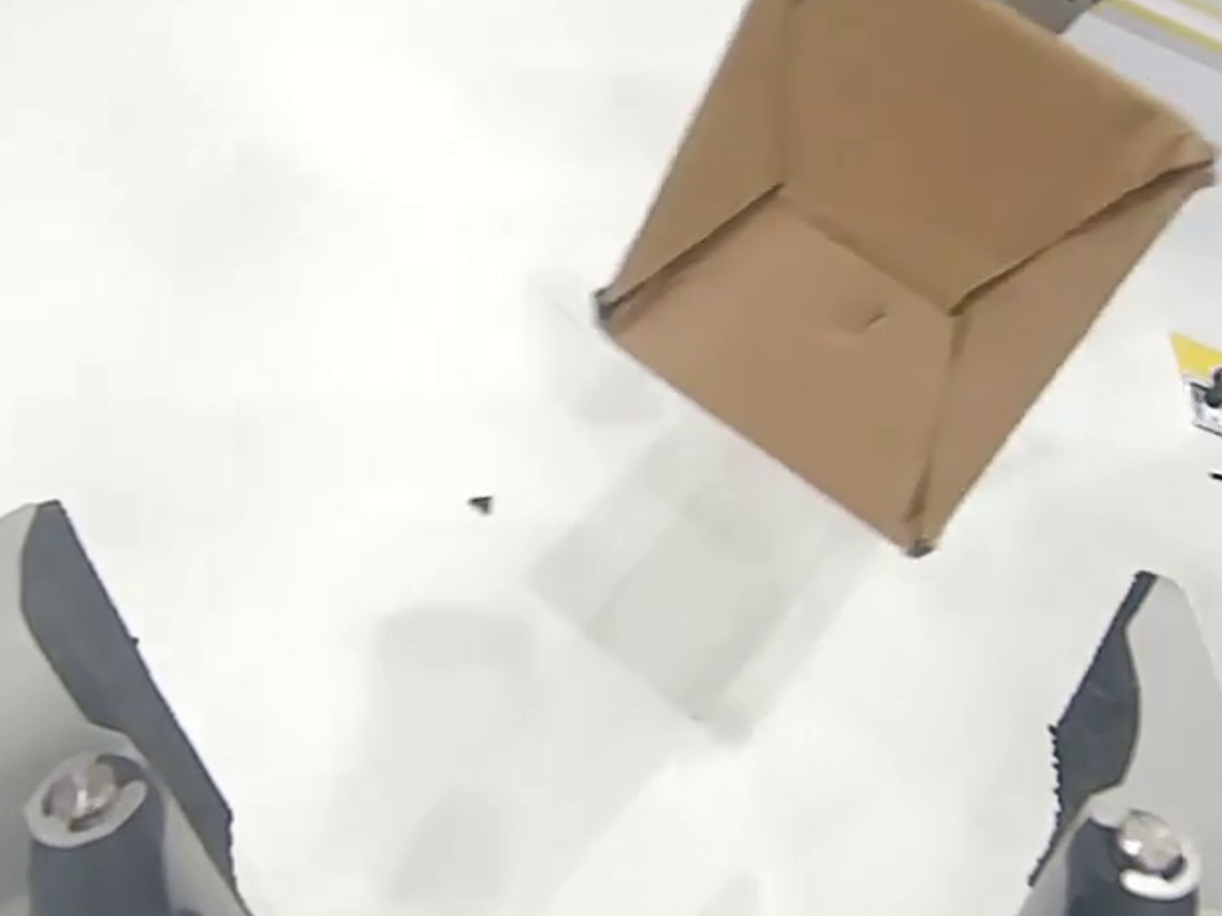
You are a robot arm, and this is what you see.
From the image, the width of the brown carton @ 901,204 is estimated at 7.7 cm.
